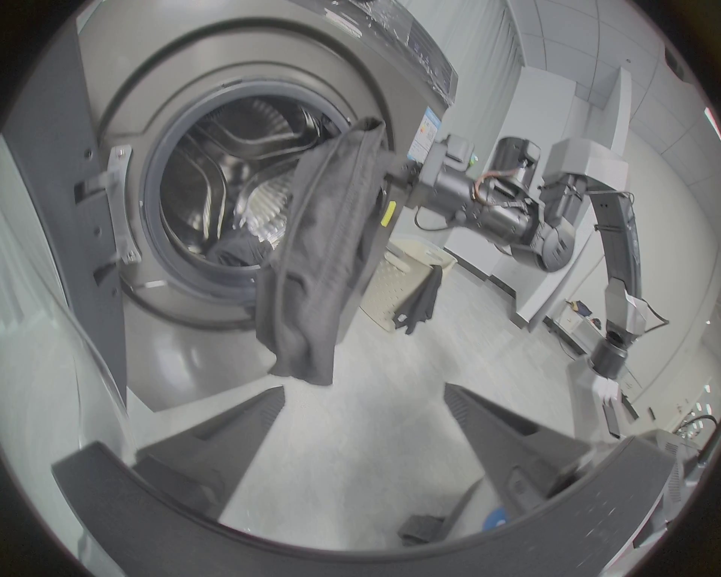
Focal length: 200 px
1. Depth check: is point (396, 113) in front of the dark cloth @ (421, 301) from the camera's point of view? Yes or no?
yes
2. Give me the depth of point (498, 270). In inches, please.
85.2
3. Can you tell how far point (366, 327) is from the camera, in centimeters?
80.1
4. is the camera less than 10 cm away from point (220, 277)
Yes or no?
no
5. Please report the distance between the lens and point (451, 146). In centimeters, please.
17.4
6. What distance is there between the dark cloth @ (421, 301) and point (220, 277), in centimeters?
59.2
